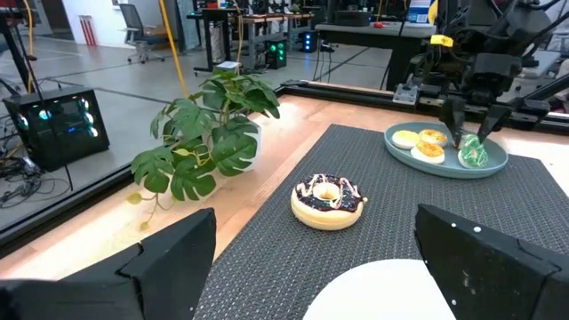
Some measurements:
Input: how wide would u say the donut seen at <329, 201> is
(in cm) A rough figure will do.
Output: 8 centimeters
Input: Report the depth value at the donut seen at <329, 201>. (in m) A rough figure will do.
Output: 0.32 meters
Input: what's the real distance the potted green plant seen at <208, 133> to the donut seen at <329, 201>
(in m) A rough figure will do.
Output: 0.16 meters
